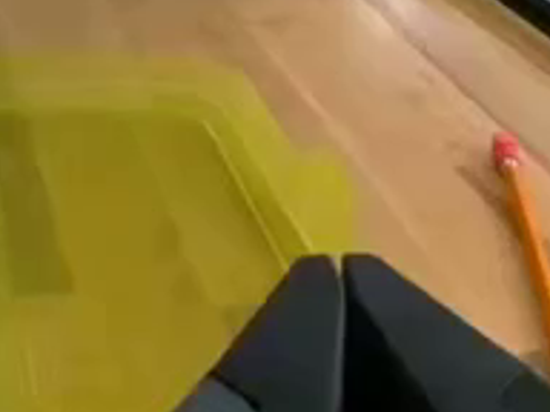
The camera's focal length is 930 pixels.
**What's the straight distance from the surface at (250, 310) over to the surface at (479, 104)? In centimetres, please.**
21.2 centimetres

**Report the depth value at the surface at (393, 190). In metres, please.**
0.401 metres

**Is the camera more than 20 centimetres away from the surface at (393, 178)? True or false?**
True

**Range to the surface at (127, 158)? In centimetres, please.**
39.5 centimetres

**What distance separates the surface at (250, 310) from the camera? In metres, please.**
0.326 metres

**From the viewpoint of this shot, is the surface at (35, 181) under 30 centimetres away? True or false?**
False

